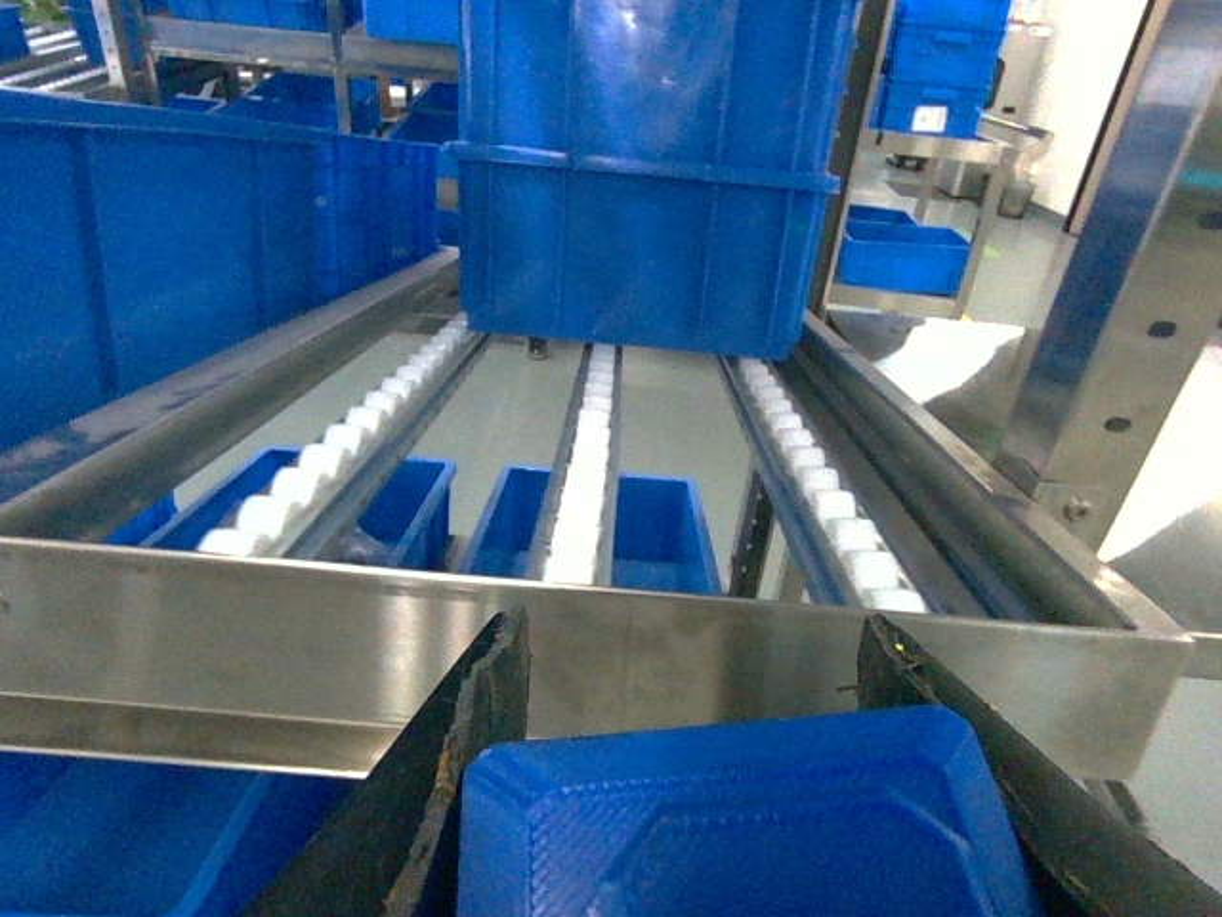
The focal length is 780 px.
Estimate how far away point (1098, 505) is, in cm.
40.8
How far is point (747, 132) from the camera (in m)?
0.67
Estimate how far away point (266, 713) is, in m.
0.31
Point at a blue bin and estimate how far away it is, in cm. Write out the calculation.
Position in the image: (860, 812)
Opposite edges: (463, 811), (1003, 811)
Size in the image = 1003 - 463 = 540 px
Physical size ≈ 4.6 cm
Distance = focal length * physical size / size in the image = 780 * 4.6 / 540 = 6.6 cm
